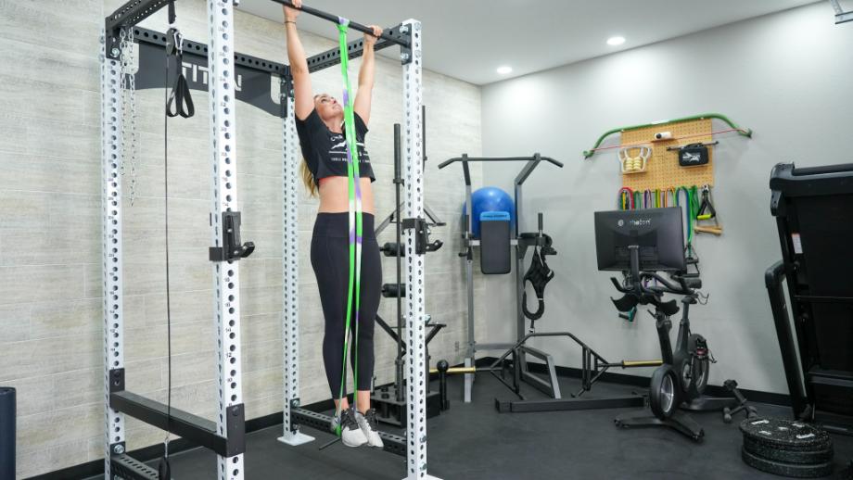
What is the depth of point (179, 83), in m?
2.164
